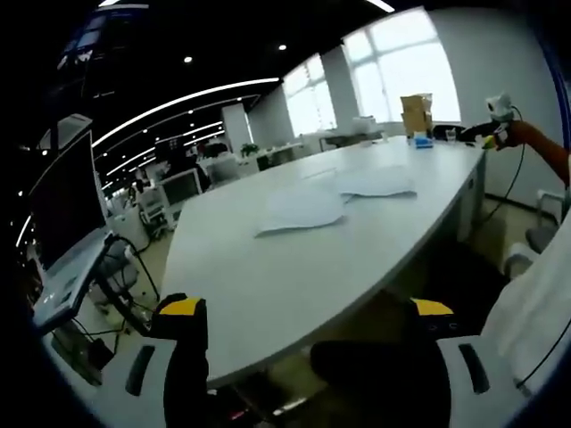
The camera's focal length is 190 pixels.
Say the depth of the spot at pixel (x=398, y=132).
2.430 m
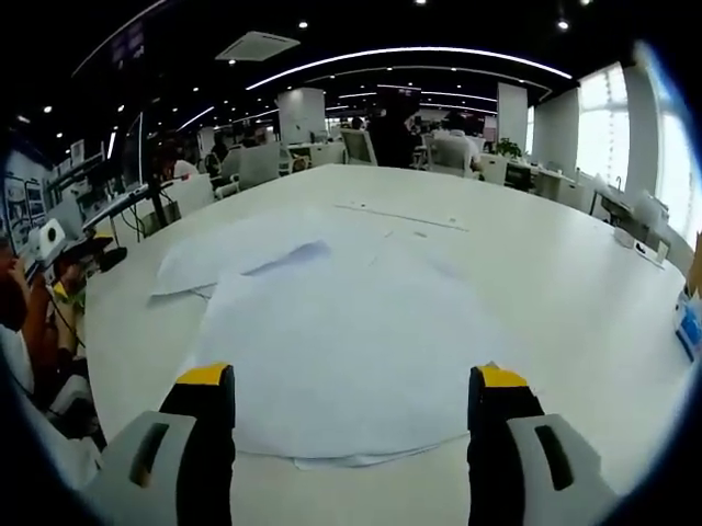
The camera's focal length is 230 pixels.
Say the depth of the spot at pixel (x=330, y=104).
4.884 m
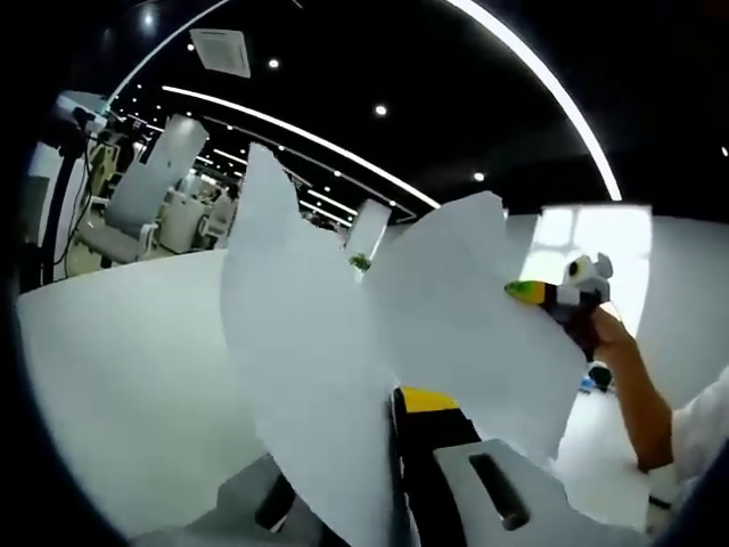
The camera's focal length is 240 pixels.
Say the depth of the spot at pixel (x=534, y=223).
2.919 m
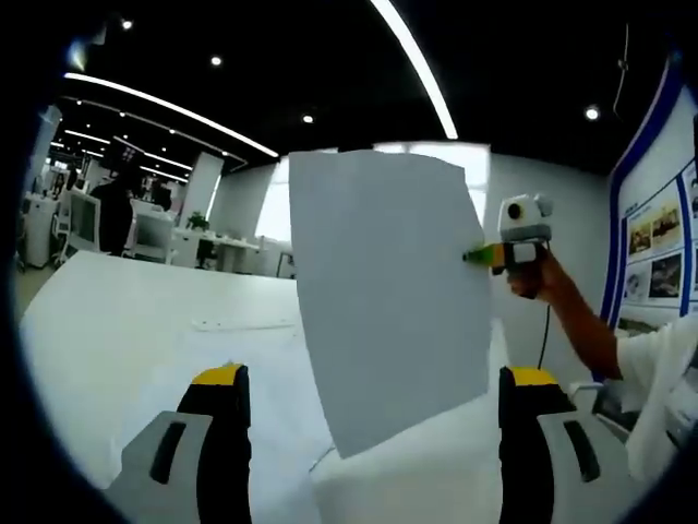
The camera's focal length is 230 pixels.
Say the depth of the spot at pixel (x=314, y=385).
0.319 m
